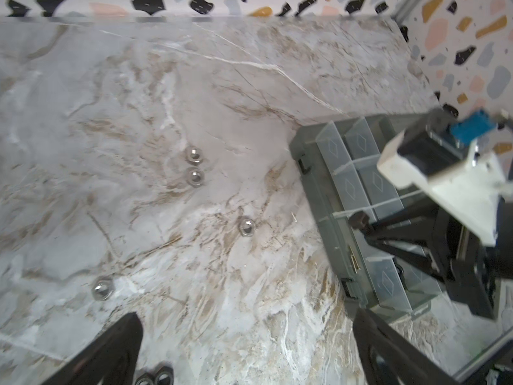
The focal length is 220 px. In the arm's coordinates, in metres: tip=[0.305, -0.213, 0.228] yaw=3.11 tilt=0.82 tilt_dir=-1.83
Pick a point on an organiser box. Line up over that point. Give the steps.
Organiser box: at (318, 206)
Where the gripper would land: (209, 296)
Offset right in the image ≈ 0.162 m
Offset up in the image ≈ 0.122 m
Image right, in the arm's axes = (cos(yaw), sin(yaw)) = (cos(3.11), sin(3.11)) = (-1.000, 0.032)
Image up, in the arm's axes = (-sin(yaw), cos(yaw)) = (-0.032, -1.000)
Move = offset right × image right + offset up × image up = 0.162 × (-1.000, 0.032) + 0.122 × (-0.032, -1.000) = (-0.166, -0.117) m
New position = tip + move = (0.305, -0.213) + (-0.166, -0.117) = (0.139, -0.330) m
Distance to move = √((-0.166)² + (-0.117)²) = 0.203 m
Lined up to begin with (within 0.02 m)? 0.203 ≥ 0.02, so no
